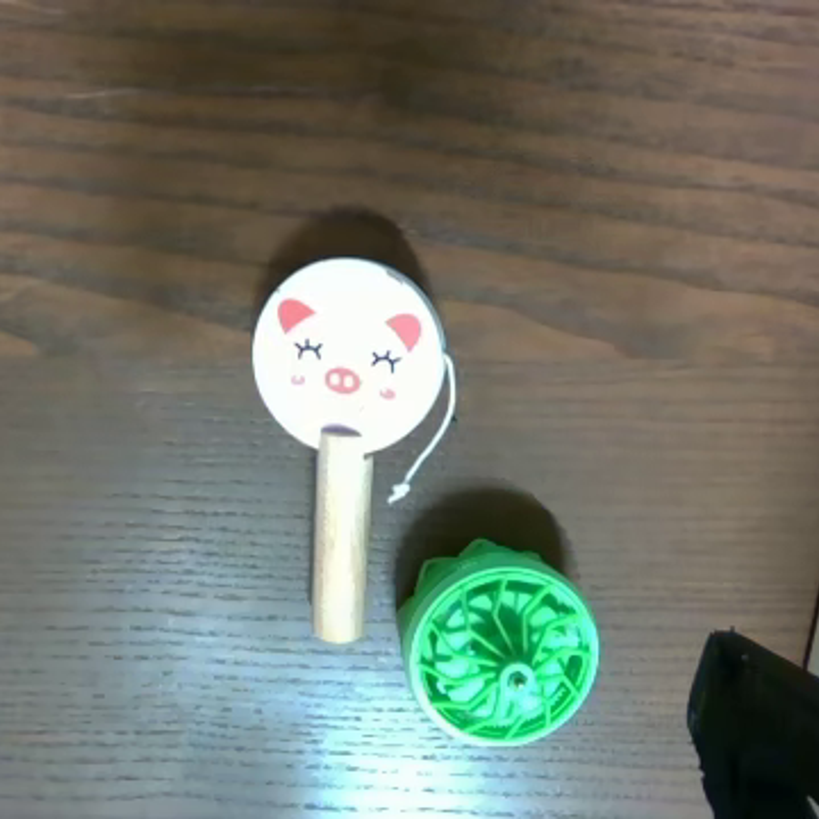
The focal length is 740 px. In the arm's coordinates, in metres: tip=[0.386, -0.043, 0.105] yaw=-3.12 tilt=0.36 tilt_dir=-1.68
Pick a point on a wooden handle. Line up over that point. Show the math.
Wooden handle: pixel (333, 442)
Where the gripper would land: (305, 488)
Error right in the image ≈ 0.006 m
Error up in the image ≈ 0.016 m
Image right, in the arm's axes = (cos(yaw), sin(yaw)) = (cos(-3.12), sin(-3.12)) = (-1.000, -0.022)
Image up, in the arm's axes = (-sin(yaw), cos(yaw)) = (0.022, -1.000)
Move = error right × image right + error up × image up = 0.006 × (-1.000, -0.022) + 0.016 × (0.022, -1.000) = (-0.006, -0.016) m
Goal = tip + move = (0.386, -0.043) + (-0.006, -0.016) = (0.380, -0.059) m
Distance to move = √((-0.006)² + (-0.016)²) = 0.017 m
Lined up already (within 0.02 m)? 0.017 < 0.02, so yes
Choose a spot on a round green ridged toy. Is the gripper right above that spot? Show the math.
Round green ridged toy: pixel (499, 649)
Where the gripper would land: (305, 488)
Error right in the image ≈ 0.049 m
Error up in the image ≈ -0.037 m
Image right, in the arm's axes = (cos(yaw), sin(yaw)) = (cos(-3.12), sin(-3.12)) = (-1.000, -0.022)
Image up, in the arm's axes = (-sin(yaw), cos(yaw)) = (0.022, -1.000)
Move = error right × image right + error up × image up = 0.049 × (-1.000, -0.022) + (-0.037) × (0.022, -1.000) = (-0.050, 0.036) m
Goal = tip + move = (0.386, -0.043) + (-0.050, 0.036) = (0.336, -0.007) m
Distance to move = √((-0.050)² + 0.036²) = 0.062 m
Lined up (within 0.02 m)? 0.062 ≥ 0.02, so no
